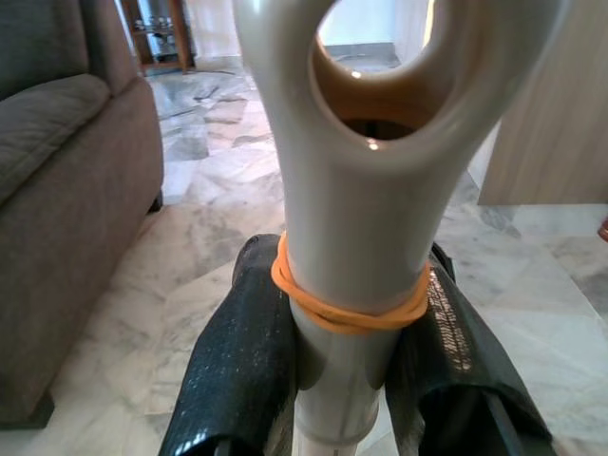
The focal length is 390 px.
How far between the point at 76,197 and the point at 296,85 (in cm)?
93.6

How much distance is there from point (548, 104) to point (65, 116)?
1.222 meters

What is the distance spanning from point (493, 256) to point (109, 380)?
104.3 centimetres

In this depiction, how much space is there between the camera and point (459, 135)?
0.180 feet

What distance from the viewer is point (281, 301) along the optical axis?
0.071m

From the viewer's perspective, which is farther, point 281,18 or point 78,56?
point 78,56

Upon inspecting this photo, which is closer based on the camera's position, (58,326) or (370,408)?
(370,408)

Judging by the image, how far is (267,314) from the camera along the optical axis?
6.7 centimetres

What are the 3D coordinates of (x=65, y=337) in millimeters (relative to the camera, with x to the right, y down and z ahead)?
(-511, 235, 811)

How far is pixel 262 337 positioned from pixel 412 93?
0.045m

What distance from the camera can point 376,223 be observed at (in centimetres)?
6.0

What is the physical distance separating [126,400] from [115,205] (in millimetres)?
459

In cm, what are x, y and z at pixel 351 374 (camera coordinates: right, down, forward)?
(0.8, 2.7, 7.0)

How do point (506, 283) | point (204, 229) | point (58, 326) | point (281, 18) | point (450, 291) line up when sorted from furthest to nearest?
point (204, 229) > point (506, 283) > point (58, 326) > point (450, 291) > point (281, 18)

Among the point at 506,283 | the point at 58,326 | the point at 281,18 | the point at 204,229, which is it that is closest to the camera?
the point at 281,18

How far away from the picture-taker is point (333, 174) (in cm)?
5.6

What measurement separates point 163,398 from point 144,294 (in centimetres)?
32.5

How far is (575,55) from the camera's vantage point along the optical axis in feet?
3.244

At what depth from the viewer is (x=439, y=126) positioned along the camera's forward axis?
55 millimetres

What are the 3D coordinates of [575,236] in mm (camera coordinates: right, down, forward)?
(807, 29, 1161)

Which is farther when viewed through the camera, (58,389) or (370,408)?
(58,389)

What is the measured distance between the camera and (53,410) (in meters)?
0.836

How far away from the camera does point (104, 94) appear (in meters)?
0.951
